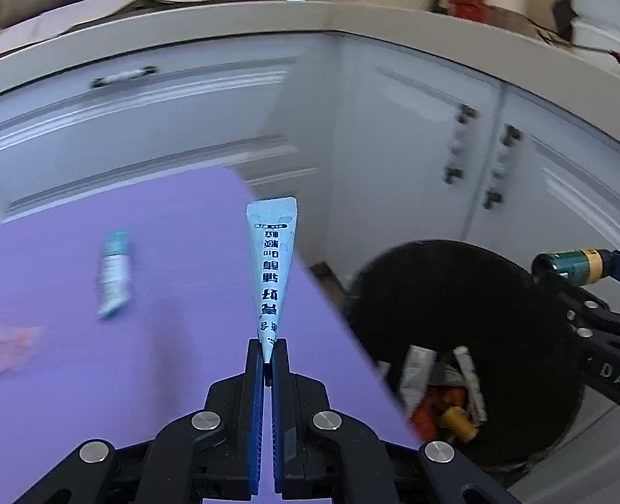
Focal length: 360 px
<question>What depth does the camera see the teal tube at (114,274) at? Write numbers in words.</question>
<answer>twenty-two centimetres</answer>
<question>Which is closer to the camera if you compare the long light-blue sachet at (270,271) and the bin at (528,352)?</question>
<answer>the long light-blue sachet</answer>
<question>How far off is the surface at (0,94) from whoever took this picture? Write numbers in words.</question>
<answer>thirty-nine centimetres</answer>
